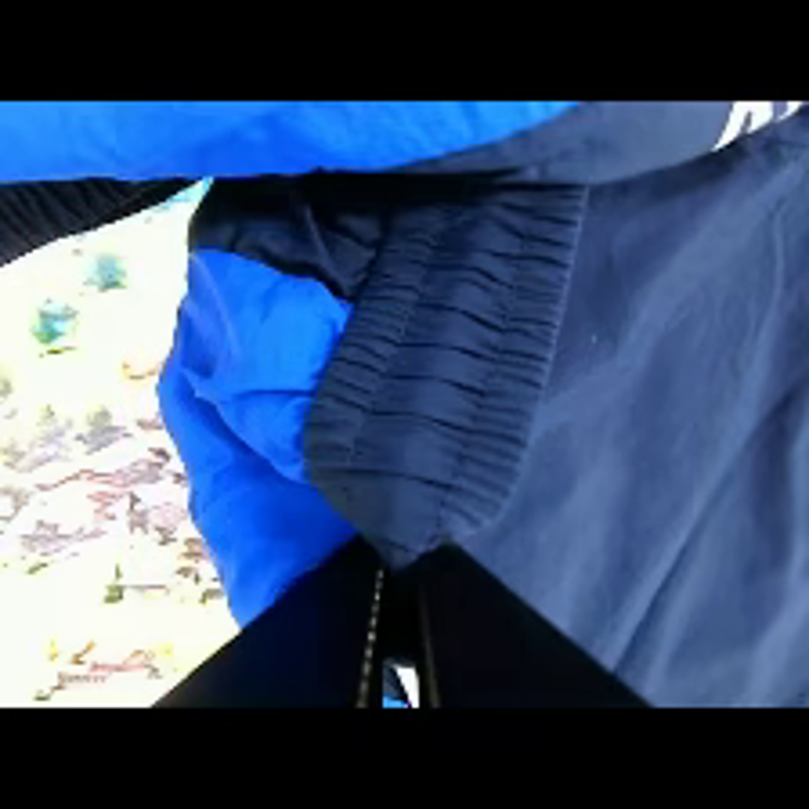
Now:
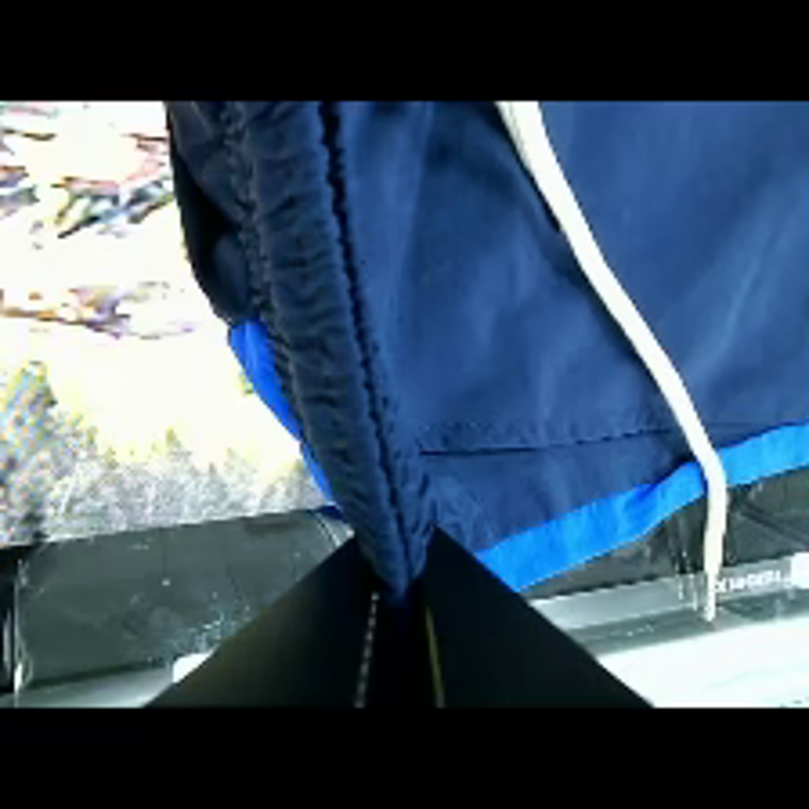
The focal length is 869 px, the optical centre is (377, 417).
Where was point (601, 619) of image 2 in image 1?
out of view
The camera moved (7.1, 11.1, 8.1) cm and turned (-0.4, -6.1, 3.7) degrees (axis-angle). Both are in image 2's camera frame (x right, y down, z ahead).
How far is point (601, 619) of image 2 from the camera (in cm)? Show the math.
In image 1: out of view, so can't triangulate
Depth by eye ≈ 29.0 cm
